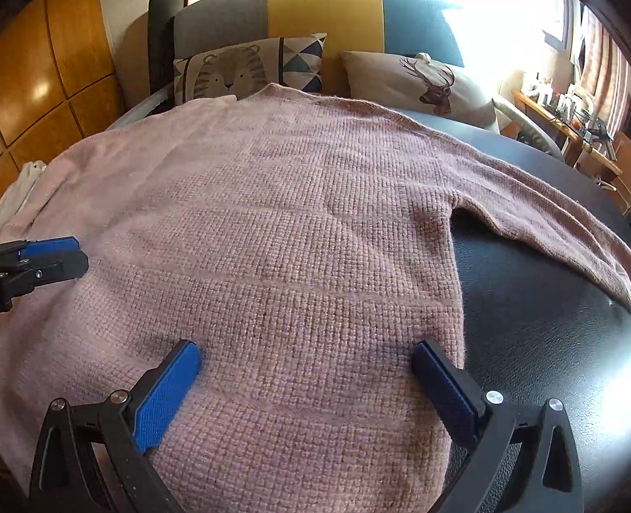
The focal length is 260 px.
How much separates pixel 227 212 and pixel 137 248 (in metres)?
0.071

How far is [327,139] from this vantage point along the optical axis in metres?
0.235

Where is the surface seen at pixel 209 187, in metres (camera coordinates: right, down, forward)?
(-0.086, -0.057, 0.191)

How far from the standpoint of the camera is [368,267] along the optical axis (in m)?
0.142

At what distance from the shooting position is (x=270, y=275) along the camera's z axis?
0.138 metres

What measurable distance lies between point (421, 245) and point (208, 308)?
0.131 metres

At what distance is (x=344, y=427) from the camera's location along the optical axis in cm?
9.0

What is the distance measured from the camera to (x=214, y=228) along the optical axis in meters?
0.161

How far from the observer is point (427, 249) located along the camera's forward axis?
0.489 ft

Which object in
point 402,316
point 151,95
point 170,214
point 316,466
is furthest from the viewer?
point 151,95

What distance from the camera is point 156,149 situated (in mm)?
244

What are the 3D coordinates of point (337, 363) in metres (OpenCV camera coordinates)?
(0.011, 0.049, 0.110)

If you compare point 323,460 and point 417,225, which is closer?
point 323,460

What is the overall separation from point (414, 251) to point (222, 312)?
116 mm

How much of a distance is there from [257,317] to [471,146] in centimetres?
28.6

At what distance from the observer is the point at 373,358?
0.111 metres

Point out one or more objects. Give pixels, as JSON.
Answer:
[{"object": "white cloth", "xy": [17, 190]}]

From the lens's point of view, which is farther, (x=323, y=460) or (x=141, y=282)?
(x=141, y=282)
